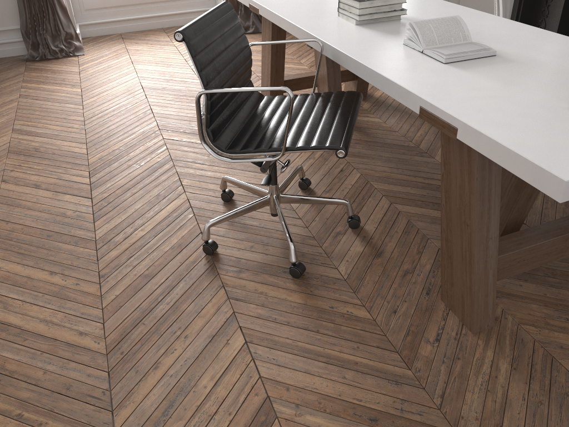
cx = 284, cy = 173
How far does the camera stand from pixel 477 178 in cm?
146

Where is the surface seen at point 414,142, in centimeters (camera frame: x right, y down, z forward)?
(76, -18, 285)

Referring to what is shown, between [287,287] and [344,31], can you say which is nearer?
[287,287]

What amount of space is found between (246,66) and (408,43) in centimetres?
66

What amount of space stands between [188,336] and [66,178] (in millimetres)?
1369

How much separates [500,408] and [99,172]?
217 cm

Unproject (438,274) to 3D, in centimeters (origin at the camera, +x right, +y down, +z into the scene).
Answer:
(60, 39, 190)

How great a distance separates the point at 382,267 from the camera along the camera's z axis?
1947 mm

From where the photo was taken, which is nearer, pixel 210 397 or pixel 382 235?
pixel 210 397

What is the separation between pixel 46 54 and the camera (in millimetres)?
4455

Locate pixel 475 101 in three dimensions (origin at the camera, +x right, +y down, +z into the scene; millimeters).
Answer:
(565, -213, 1454)

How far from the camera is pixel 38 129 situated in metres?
3.19

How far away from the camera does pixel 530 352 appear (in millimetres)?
1579

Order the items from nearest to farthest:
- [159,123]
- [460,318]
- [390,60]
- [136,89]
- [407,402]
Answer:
1. [407,402]
2. [460,318]
3. [390,60]
4. [159,123]
5. [136,89]

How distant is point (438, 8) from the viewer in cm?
248

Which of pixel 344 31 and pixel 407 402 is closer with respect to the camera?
pixel 407 402

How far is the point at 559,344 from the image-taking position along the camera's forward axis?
1604mm

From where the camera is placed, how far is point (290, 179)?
227cm

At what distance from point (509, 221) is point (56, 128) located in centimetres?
273

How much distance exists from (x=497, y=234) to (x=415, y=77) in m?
0.57

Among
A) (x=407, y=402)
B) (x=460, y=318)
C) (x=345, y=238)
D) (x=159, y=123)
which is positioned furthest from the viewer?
(x=159, y=123)

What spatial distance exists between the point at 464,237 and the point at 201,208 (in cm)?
124

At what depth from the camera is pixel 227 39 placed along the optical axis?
1877mm
